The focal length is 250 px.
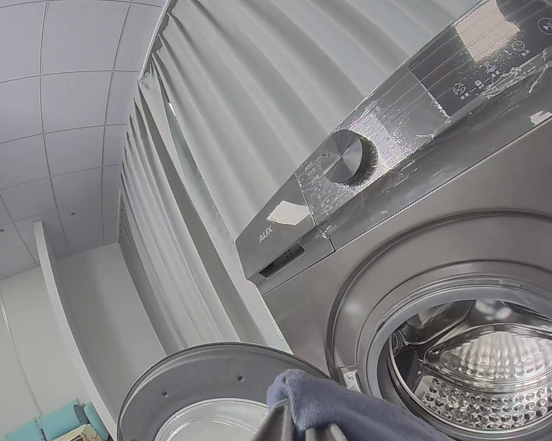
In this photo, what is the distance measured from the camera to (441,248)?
220mm

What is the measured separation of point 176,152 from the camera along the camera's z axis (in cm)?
156.5

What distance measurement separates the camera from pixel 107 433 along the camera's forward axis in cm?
193.5

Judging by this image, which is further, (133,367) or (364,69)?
(133,367)

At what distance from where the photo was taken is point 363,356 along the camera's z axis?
0.307 metres

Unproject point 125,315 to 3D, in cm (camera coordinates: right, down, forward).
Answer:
(-235.0, 134.6, 325.7)

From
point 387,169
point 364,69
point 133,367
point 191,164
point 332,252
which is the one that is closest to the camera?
point 387,169

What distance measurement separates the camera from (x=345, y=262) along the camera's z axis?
300 mm

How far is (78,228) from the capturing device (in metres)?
3.089

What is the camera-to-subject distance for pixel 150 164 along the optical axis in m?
1.836

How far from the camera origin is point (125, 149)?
252.8 centimetres

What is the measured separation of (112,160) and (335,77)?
106.56 inches

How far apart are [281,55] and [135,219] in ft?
7.300

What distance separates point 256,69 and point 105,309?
3812 mm

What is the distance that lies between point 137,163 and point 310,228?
230.5cm

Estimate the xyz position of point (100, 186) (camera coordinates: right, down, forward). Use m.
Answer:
(-2.196, -0.509, 2.792)

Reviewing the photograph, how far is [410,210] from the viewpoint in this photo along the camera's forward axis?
230 mm

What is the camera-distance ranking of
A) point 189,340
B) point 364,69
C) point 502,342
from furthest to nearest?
point 189,340
point 364,69
point 502,342

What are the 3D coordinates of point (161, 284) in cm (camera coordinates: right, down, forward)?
(-109.7, 57.8, 218.1)

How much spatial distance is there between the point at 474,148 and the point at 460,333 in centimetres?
47.9

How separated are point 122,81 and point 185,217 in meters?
1.520

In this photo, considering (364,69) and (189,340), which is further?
(189,340)

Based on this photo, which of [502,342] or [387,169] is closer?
[387,169]
